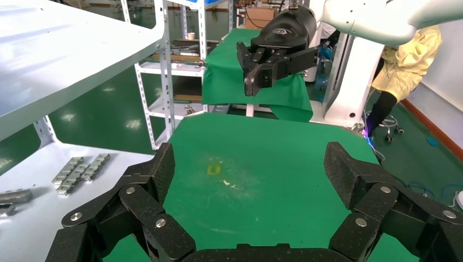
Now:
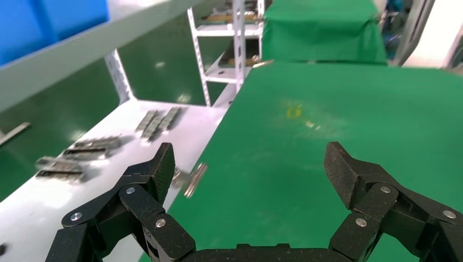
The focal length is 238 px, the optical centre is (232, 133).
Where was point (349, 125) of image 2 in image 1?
[261, 183]
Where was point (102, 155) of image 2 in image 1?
[4, 213]
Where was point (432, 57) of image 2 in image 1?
[349, 105]
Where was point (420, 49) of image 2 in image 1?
[339, 98]
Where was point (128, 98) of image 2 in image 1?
[52, 140]
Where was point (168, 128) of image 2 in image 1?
[92, 178]
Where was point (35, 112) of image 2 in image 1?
out of view
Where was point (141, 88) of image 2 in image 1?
[79, 116]
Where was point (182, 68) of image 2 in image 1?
[128, 98]
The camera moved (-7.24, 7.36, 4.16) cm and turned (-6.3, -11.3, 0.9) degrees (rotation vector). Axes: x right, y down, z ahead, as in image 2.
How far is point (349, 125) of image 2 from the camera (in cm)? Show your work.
In image 1: (261, 183)
Lens distortion: small
Without the rotation = (261, 183) rotated by (6.3, 11.3, -0.9) degrees = (310, 157)
Parallax in x = 310 - 349 = -39 px
Pixels from centre = 310 - 232 = 78 px
Depth = (focal length * move right - pixels from centre * move ahead) / parallax = (238 * (-7.24) - 78 * 4.16) / (-39) = (-1723.12 - 324.48) / (-39) = -2047.6 / (-39) = 52.5 cm
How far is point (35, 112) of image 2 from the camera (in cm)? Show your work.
In image 1: out of view, so can't triangulate
Depth ≈ 251.3 cm
